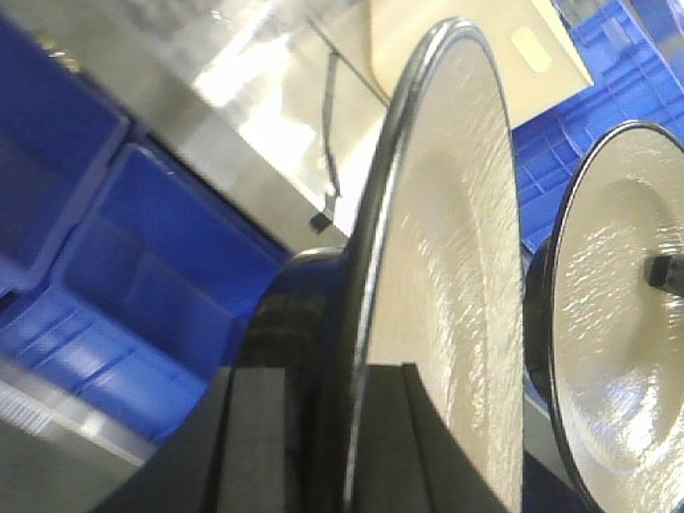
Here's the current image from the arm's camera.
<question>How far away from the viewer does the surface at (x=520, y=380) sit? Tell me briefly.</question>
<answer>Close to 268 millimeters.</answer>
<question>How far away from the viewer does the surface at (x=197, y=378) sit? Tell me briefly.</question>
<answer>Close to 841 millimeters.</answer>
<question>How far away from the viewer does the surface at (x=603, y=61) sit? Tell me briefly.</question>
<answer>Close to 1039 millimeters.</answer>
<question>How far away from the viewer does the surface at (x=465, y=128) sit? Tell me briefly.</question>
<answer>Close to 202 millimeters.</answer>
